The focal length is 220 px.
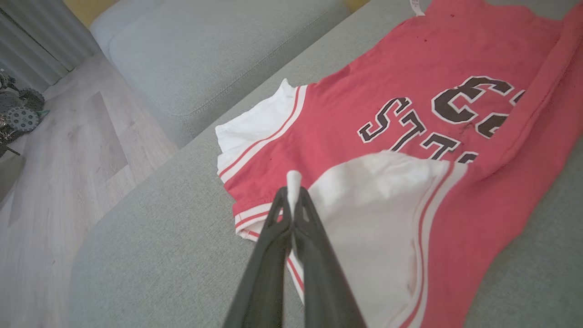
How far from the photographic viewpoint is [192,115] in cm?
47.5

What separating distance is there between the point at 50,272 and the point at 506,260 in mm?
1288

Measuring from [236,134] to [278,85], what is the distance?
114 mm

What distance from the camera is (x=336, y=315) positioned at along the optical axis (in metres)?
0.05

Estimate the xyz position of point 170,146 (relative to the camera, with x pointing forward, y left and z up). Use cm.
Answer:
(99.0, 54.2, 12.5)

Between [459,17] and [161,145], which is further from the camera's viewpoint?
[161,145]

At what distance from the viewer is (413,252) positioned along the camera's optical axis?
0.463ft

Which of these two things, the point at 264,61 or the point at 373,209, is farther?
the point at 264,61

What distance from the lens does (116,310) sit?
0.741 ft

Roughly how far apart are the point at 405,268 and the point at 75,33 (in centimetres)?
366.4

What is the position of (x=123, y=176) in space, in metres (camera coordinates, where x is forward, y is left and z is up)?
(0.982, 0.752, -0.012)

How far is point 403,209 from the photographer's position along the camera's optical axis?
14.0 centimetres

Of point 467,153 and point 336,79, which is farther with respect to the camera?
point 336,79

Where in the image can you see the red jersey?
[409,73]

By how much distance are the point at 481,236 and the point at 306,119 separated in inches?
7.78

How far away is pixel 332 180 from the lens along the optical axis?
13.2 centimetres

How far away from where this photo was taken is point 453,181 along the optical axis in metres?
0.15

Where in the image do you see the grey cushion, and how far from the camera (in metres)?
(150,237), 0.262 metres

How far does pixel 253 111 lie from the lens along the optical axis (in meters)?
0.33
